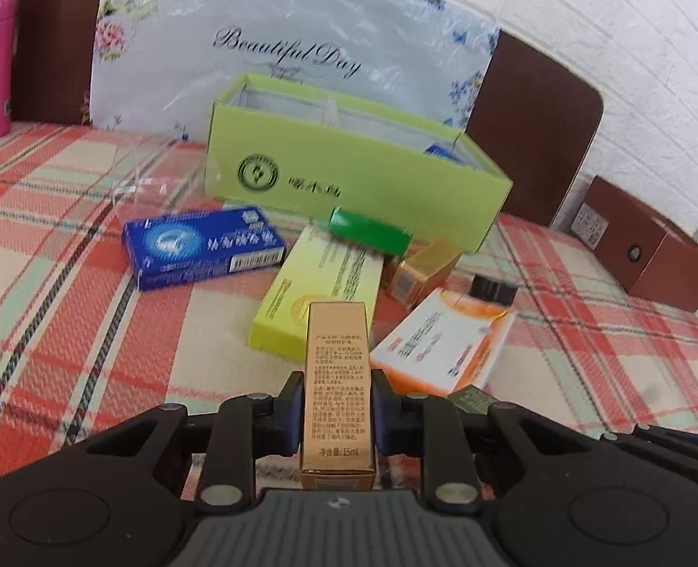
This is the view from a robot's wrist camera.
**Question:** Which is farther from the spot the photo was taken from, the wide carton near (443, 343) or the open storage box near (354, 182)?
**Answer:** open storage box

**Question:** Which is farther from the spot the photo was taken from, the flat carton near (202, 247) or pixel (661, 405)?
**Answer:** pixel (661, 405)

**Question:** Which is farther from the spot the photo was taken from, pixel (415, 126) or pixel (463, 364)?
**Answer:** pixel (415, 126)

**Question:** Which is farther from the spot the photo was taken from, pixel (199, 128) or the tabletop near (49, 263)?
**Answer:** pixel (199, 128)

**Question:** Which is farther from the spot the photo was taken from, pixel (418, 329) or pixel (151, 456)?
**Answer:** pixel (418, 329)

